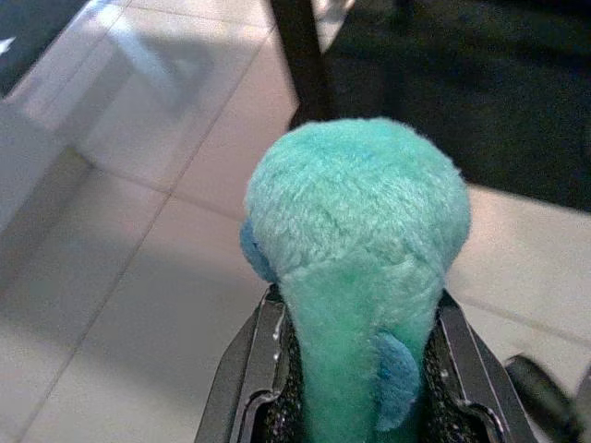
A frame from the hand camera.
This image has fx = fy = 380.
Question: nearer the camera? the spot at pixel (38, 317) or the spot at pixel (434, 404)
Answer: The nearer one is the spot at pixel (434, 404).

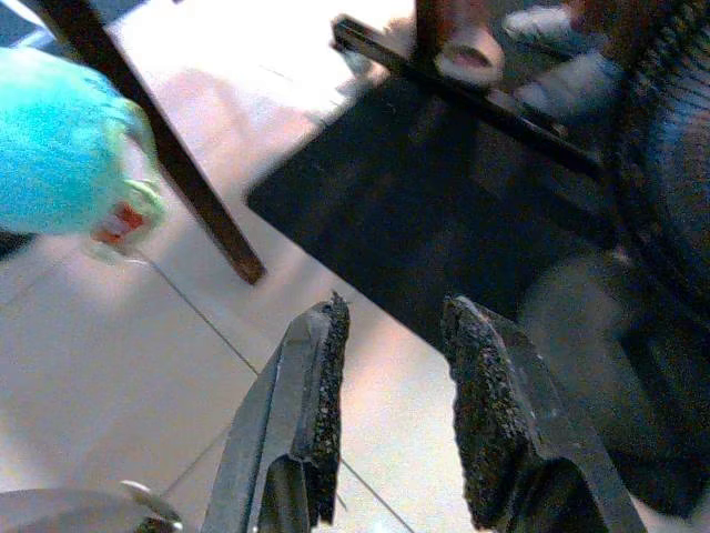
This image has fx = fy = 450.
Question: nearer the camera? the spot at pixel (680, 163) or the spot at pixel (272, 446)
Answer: The nearer one is the spot at pixel (272, 446).

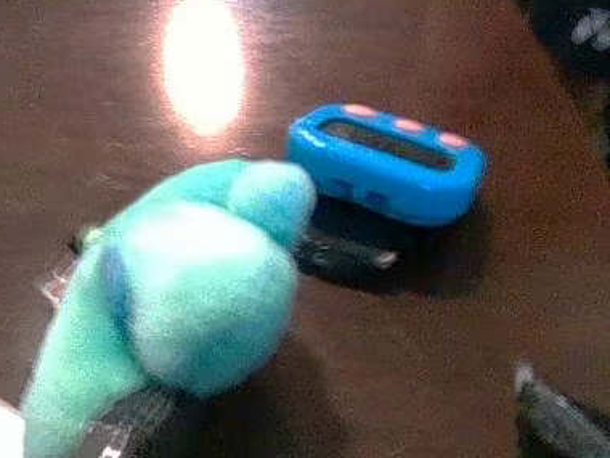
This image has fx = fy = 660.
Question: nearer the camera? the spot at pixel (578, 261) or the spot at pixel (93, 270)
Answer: The nearer one is the spot at pixel (93, 270).

